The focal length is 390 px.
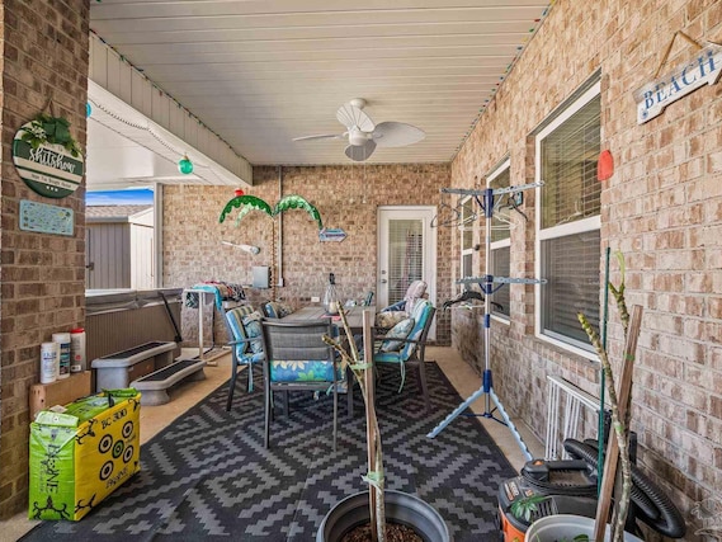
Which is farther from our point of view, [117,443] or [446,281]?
[446,281]

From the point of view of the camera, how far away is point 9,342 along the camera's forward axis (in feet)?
6.12

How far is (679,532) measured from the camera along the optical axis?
3.97ft

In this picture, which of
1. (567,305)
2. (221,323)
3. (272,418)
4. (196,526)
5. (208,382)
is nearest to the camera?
(196,526)

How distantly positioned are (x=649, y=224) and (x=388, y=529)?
5.03 feet

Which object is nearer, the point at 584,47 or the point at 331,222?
the point at 584,47

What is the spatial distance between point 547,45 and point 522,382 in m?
2.42

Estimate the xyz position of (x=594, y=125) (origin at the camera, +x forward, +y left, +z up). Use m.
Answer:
(2.29, -1.35, 0.85)

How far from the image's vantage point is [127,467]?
7.19ft

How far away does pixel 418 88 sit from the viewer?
368cm

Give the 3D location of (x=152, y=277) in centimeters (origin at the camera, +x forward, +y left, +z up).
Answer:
(661, 353, -11)

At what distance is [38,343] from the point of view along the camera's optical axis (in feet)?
6.65

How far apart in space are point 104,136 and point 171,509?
14.0ft

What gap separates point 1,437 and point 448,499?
2.21 m

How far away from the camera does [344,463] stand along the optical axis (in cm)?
244

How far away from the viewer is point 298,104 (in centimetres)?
402

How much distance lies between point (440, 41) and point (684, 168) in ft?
6.84

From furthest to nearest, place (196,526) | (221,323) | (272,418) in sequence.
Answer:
(221,323)
(272,418)
(196,526)

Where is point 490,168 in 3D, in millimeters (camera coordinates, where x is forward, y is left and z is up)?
(4058, -1334, 1061)

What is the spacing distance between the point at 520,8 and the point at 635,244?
1.82 metres

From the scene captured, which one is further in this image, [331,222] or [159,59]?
[331,222]

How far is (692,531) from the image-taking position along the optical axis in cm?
135

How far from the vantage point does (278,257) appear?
631 centimetres
